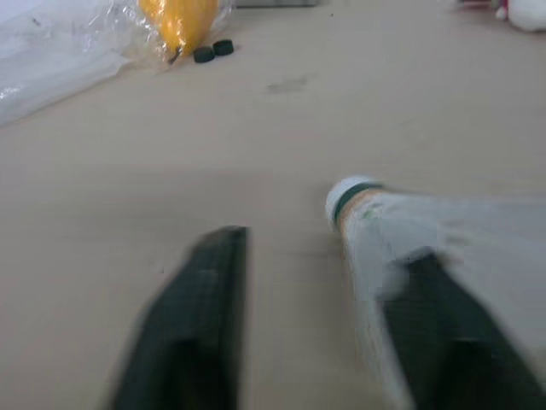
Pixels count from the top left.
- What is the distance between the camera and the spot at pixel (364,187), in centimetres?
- 13.1 centimetres
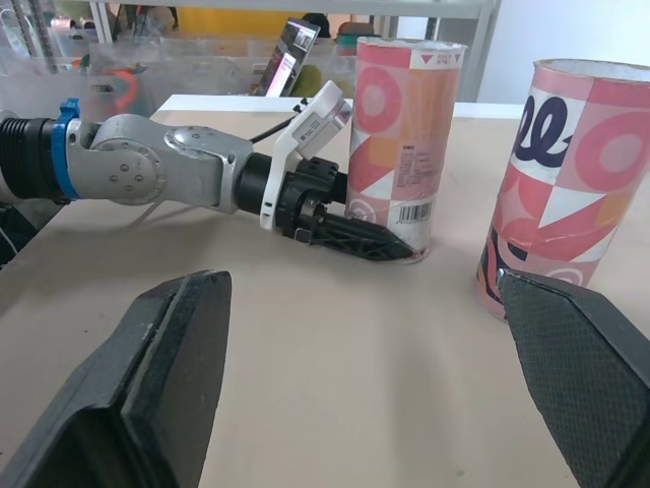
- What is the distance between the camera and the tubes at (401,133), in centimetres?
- 24.6 centimetres
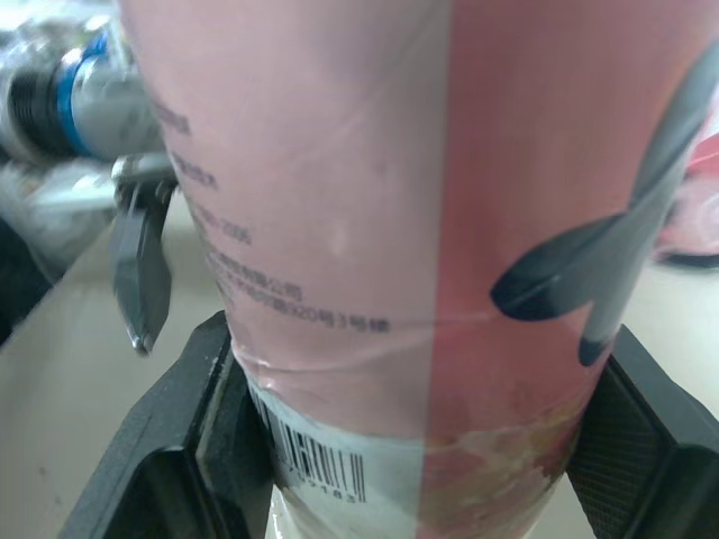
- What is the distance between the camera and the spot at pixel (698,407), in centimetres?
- 5.9 centimetres
